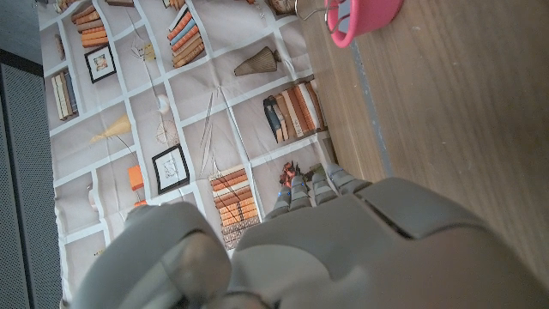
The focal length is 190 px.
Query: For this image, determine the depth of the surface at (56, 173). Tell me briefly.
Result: Roughly 610 mm.
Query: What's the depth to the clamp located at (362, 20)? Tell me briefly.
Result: I'd say 152 mm.
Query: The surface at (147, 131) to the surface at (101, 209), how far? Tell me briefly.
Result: Looks like 252 mm.
